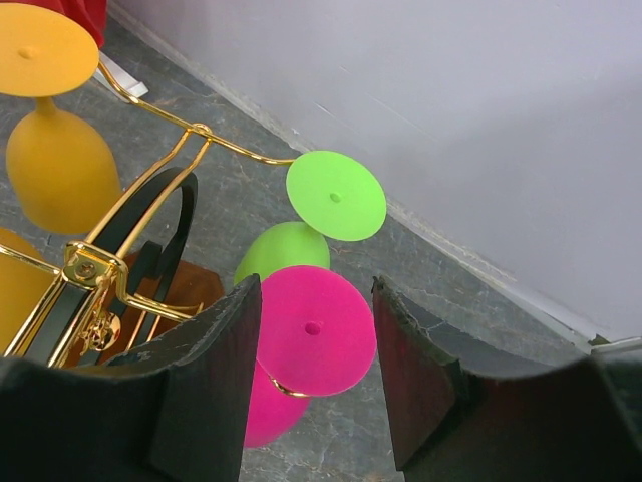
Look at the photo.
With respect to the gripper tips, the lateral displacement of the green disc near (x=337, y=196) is 14 millimeters to the right.
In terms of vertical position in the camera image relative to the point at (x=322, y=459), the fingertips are further up.
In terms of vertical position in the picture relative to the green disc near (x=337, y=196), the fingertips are further down.
